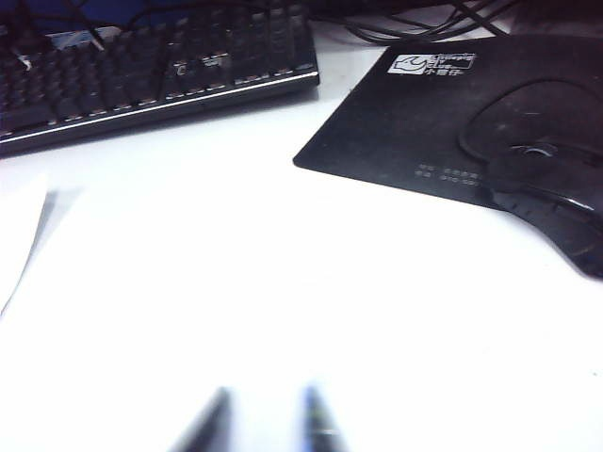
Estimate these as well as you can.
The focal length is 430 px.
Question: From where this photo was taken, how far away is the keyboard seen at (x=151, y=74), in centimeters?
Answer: 40.5 centimeters.

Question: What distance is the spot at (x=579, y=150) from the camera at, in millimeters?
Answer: 253 millimeters.

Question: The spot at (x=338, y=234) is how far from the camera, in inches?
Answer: 10.7 inches.

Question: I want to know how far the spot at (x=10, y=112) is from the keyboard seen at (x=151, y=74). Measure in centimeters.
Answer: 13.6 centimeters.

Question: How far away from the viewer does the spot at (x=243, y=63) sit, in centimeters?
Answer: 39.3 centimeters.

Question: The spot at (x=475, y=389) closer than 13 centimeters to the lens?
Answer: No.

